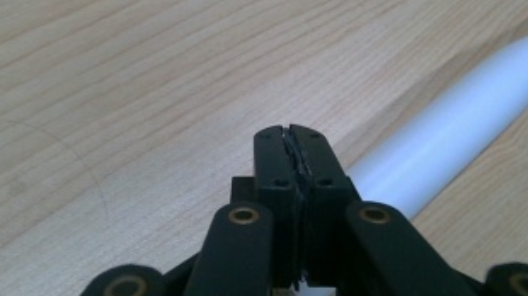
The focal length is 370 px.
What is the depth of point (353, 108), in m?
0.151
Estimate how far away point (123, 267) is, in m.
0.062
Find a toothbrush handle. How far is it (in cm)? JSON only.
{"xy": [467, 123], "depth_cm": 13.9}
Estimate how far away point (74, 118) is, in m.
0.140
